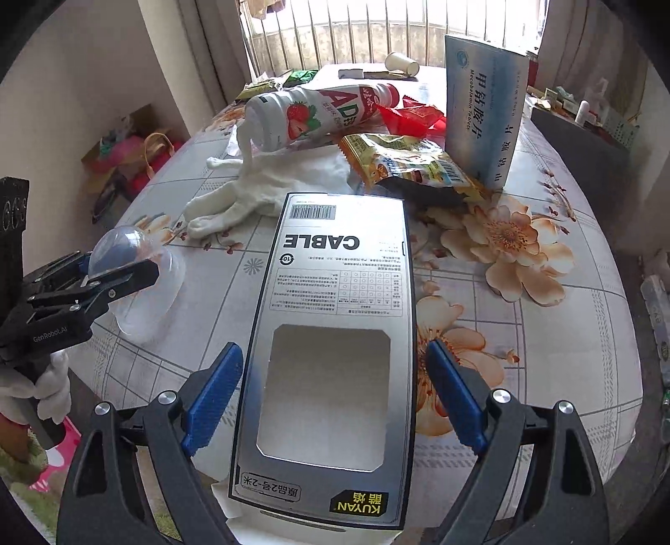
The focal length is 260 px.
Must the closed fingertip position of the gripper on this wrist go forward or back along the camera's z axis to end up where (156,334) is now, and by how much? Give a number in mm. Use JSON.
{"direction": "forward", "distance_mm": 22}

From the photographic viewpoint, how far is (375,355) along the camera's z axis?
0.10 metres

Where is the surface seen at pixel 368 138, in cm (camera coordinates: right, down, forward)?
(3.0, -11.8, 19.5)

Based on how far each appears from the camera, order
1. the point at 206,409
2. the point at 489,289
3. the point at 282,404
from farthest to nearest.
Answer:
the point at 489,289
the point at 282,404
the point at 206,409

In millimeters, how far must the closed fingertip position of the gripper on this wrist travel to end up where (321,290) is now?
32

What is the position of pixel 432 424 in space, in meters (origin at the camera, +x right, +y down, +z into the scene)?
(0.049, 0.073, 0.106)

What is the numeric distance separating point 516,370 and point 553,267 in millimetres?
89

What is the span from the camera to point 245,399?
0.312 ft

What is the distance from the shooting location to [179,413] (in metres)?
0.06

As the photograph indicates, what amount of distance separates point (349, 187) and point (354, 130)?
0.12 m

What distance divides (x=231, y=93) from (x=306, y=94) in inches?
46.28

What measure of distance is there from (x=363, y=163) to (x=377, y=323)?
0.418 feet

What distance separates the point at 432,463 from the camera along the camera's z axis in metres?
0.09

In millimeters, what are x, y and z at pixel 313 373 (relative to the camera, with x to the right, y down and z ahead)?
(-8, 39, 100)

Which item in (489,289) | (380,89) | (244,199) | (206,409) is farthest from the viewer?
(380,89)

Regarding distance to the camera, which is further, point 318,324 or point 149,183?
point 149,183

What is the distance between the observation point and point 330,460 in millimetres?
80

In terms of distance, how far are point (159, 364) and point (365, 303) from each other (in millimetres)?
142

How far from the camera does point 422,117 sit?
0.21 m

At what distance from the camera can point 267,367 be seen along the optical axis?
10.3 cm

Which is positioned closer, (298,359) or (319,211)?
(298,359)

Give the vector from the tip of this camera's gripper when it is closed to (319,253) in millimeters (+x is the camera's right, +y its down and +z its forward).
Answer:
(-8, -49, 1)

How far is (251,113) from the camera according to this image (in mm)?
210

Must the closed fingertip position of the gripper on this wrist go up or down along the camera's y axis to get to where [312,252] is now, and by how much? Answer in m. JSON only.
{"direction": "up", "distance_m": 0.049}

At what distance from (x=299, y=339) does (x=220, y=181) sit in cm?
21.2

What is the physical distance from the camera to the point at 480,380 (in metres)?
0.08

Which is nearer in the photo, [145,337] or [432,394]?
[432,394]
